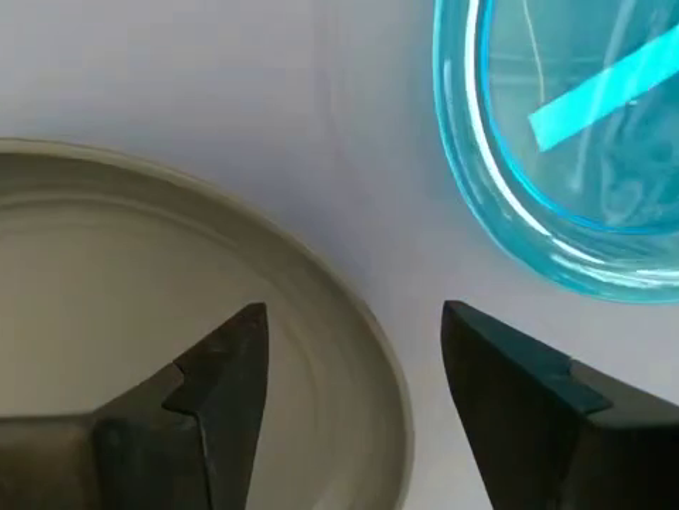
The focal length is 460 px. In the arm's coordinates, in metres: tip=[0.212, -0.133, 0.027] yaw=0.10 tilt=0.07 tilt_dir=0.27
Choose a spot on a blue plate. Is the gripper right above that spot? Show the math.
Blue plate: pixel (599, 92)
Going straight down, the gripper lands at: (340, 287)
Error right in the image ≈ 0.067 m
Error up in the image ≈ 0.055 m
Image right, in the arm's axes = (cos(yaw), sin(yaw)) = (cos(0.10), sin(0.10)) = (0.995, 0.100)
Image up, in the arm's axes = (-sin(yaw), cos(yaw)) = (-0.100, 0.995)
Move = error right × image right + error up × image up = 0.067 × (0.995, 0.100) + 0.055 × (-0.100, 0.995) = (0.061, 0.061) m
Goal = tip + move = (0.212, -0.133) + (0.061, 0.061) = (0.273, -0.072) m
Length of the move = √(0.061² + 0.061²) = 0.086 m
Lined up (within 0.02 m)? 0.086 ≥ 0.02, so no
